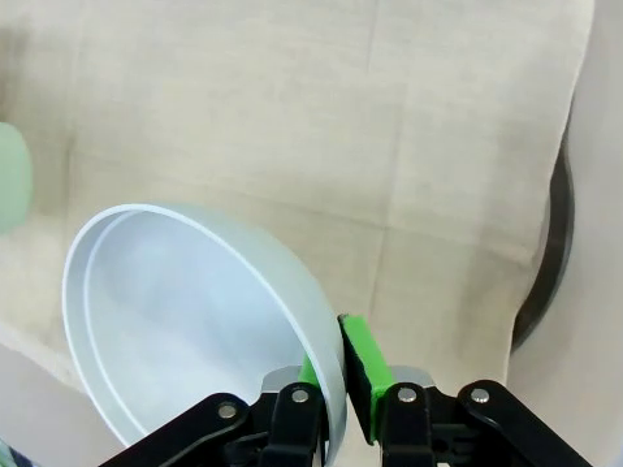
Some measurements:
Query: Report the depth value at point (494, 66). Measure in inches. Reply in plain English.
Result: The estimated depth of point (494, 66) from the camera is 8.8 in.
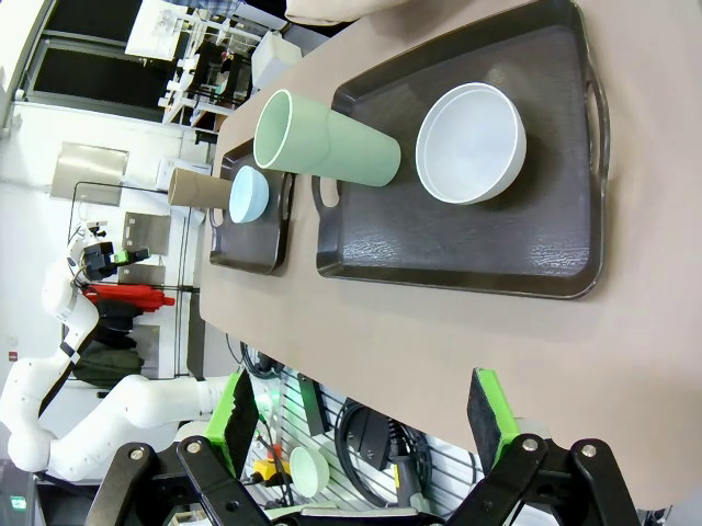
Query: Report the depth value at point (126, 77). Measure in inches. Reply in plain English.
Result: The estimated depth of point (126, 77) from the camera is 142.4 in.
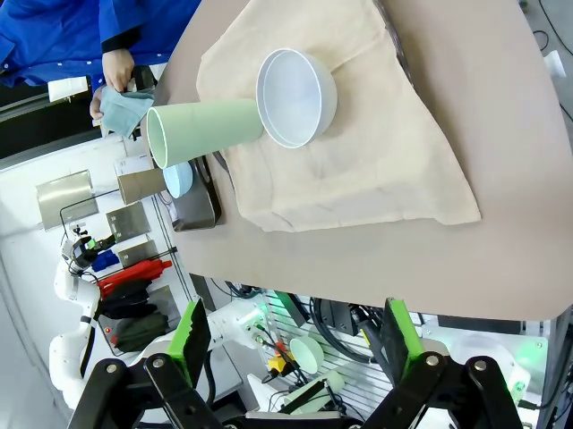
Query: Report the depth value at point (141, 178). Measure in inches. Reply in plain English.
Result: The estimated depth of point (141, 178) from the camera is 33.1 in.
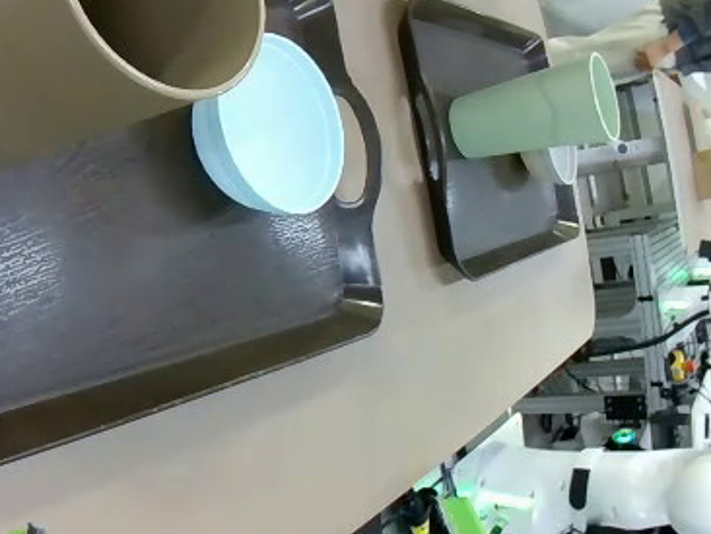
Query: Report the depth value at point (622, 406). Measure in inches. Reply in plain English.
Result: The estimated depth of point (622, 406) from the camera is 91.0 in.
